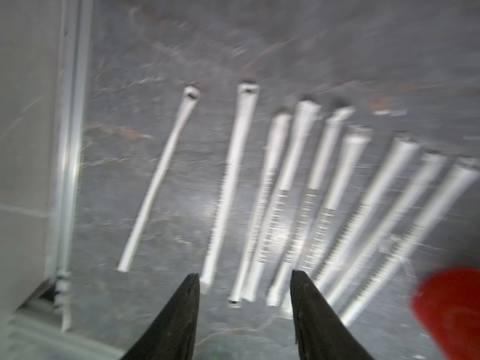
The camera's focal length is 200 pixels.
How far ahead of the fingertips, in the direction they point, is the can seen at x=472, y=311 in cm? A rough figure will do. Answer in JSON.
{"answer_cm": 5}
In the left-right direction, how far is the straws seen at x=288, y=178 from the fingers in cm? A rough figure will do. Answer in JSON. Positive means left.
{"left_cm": -4}
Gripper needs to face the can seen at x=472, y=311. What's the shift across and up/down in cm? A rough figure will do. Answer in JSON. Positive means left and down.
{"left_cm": -22, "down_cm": 11}
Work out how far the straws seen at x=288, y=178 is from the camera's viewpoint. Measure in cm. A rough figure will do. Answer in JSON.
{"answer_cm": 21}
